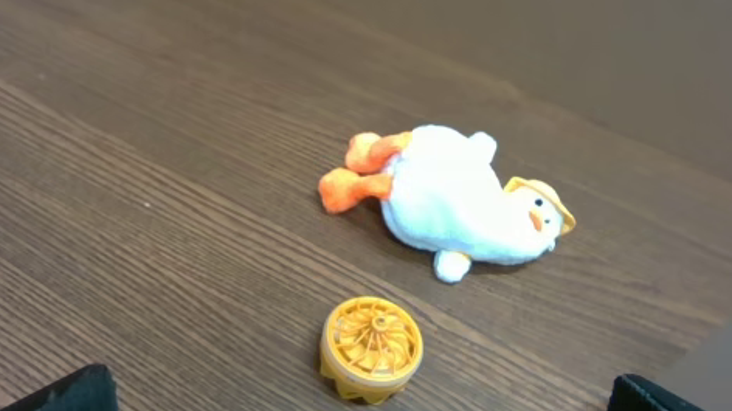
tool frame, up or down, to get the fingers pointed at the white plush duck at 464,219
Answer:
Down
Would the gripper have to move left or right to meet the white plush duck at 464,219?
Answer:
Right
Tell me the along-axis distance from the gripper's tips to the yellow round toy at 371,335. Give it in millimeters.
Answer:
~127 mm
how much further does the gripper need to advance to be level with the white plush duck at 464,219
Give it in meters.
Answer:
~0.206 m
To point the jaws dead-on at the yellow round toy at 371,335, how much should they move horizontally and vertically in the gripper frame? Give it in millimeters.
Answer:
Right 4 mm / down 93 mm
